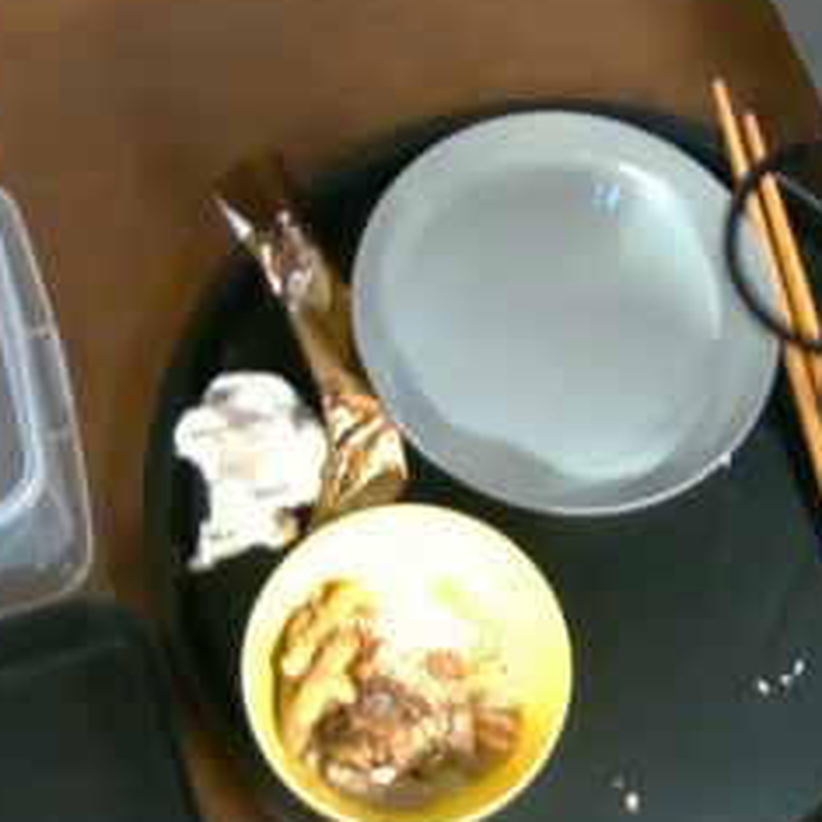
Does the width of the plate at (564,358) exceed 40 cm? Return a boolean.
false

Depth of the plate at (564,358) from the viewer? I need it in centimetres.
Around 50.5 cm.

